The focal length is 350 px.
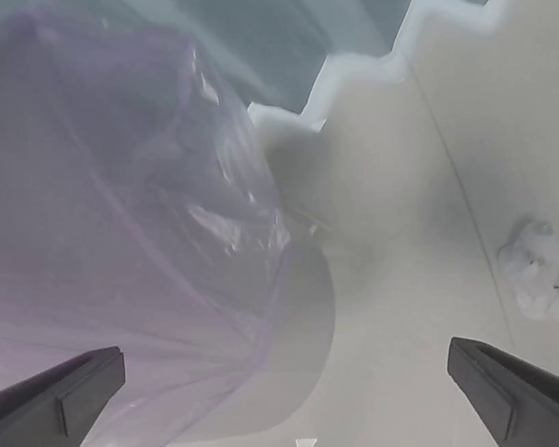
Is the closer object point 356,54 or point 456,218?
point 456,218

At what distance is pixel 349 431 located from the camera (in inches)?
18.40

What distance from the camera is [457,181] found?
1.502 feet

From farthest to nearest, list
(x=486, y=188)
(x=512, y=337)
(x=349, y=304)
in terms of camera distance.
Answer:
(x=349, y=304)
(x=486, y=188)
(x=512, y=337)

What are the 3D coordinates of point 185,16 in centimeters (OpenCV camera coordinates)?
(-12.8, -27.0, 41.0)

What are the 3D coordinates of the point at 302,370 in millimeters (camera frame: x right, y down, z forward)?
(34, 230, 537)

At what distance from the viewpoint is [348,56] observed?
602 millimetres

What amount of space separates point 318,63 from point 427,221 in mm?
348

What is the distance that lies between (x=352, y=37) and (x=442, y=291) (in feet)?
1.347

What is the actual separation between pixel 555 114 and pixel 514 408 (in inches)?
19.26

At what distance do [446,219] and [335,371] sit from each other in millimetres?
271

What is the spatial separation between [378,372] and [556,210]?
0.318m

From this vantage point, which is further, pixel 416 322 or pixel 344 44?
pixel 344 44

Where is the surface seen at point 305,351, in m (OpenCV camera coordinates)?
(0.039, 0.201, 0.541)

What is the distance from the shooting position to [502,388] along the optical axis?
2.85 inches

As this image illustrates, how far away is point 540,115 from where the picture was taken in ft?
1.306

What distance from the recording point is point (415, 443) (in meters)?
0.410

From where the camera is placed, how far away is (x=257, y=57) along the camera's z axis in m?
0.512

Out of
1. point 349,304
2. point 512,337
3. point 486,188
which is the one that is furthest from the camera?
point 349,304

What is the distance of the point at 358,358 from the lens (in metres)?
0.488

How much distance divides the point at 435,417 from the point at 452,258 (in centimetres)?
20.8

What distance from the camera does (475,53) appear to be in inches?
18.54

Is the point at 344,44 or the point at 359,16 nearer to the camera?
the point at 359,16
